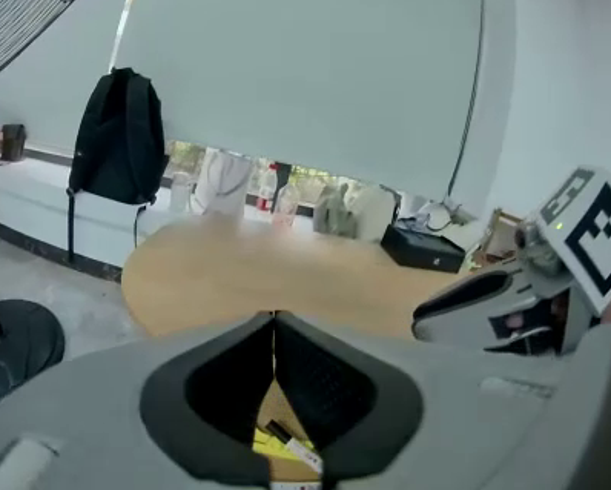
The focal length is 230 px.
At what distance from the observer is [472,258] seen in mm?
966

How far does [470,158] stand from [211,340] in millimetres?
1429

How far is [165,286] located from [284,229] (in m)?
0.45

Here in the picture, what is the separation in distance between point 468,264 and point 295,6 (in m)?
1.35

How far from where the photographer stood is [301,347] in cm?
9.2

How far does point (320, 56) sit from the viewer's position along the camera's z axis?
30.49 inches

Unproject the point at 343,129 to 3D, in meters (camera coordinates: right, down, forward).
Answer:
(0.176, -0.501, 0.936)

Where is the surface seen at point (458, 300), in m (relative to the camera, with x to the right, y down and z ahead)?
(0.145, 0.057, 0.207)

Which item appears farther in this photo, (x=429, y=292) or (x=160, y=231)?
(x=429, y=292)

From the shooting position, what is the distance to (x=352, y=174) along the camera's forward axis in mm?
1033

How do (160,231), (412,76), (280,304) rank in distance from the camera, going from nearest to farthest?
(280,304) → (160,231) → (412,76)

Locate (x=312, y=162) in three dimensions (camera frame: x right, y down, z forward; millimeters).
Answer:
(35, -361, 969)

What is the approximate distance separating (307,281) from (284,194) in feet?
1.55

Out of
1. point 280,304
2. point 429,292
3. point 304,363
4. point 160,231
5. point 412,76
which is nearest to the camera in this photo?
point 304,363

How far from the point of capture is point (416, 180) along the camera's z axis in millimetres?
1124

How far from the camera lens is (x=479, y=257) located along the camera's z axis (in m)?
0.96

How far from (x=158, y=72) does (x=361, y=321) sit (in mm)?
1117

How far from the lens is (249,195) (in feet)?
3.46

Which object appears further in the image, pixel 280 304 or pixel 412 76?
pixel 412 76

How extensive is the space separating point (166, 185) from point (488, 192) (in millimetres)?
1492

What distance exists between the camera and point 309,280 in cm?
50.4

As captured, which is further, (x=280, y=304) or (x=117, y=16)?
(x=117, y=16)

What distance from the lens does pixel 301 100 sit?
0.84 metres
